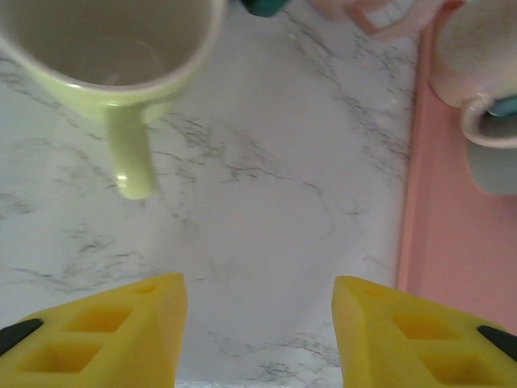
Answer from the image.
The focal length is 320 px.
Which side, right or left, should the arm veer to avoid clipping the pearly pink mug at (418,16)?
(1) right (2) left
2
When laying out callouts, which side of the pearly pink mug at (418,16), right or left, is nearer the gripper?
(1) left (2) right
1
